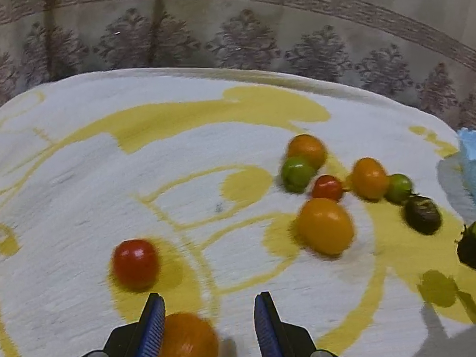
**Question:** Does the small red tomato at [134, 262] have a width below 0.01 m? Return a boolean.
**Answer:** False

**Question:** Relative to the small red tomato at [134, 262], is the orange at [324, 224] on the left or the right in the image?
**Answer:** Right

